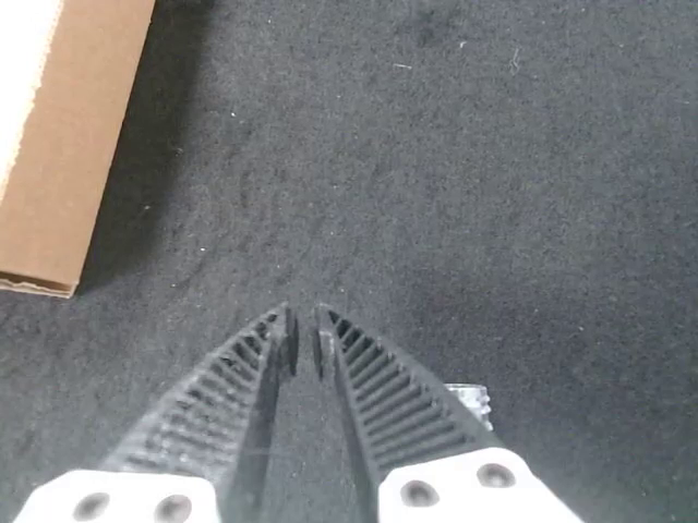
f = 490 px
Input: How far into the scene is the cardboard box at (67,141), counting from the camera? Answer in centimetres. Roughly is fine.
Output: Somewhere near 16 centimetres.
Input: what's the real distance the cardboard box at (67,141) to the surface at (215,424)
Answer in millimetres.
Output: Looks like 122 millimetres.
